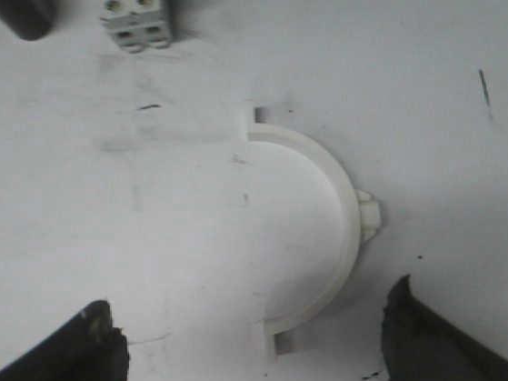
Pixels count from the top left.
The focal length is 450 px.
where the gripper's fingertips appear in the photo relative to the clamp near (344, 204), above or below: below
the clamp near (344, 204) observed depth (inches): 10.7
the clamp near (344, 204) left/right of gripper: right
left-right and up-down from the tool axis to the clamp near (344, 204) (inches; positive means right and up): (2.3, -0.9)
